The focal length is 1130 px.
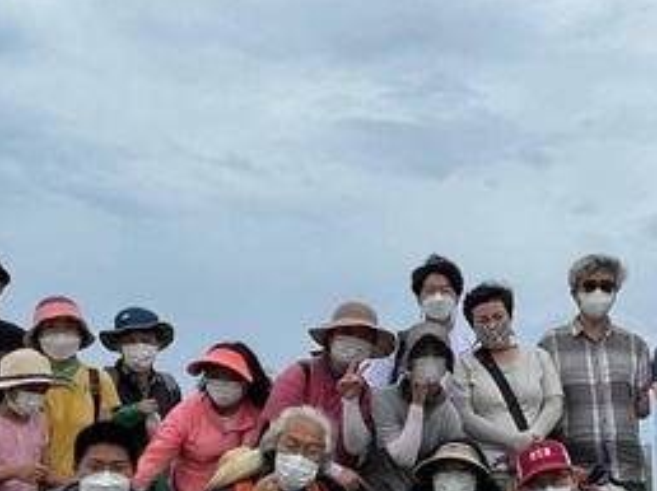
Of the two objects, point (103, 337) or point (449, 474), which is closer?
point (449, 474)

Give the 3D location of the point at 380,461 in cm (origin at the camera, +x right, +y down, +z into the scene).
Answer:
(29, 121, 625)

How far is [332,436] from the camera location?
19.6 ft

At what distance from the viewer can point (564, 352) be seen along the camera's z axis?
6529mm

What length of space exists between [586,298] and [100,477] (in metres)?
2.88

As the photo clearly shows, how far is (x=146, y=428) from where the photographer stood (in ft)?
23.0

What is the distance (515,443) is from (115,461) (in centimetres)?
212

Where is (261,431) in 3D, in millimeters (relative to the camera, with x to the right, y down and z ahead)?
(-379, 1049, 6360)

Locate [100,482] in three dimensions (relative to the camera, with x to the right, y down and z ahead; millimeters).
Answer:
(-1107, 1160, 5570)

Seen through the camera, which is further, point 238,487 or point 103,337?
point 103,337

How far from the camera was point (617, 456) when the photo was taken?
6.31 meters

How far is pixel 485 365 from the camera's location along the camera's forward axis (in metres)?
6.38

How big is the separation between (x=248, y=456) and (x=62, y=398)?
137 centimetres

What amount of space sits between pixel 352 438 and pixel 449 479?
63 cm

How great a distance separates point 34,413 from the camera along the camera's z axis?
633cm

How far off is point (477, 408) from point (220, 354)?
58.0 inches

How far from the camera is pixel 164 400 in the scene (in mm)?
7320

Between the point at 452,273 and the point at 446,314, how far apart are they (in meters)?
0.24

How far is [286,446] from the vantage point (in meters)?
5.60

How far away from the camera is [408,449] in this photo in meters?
5.92
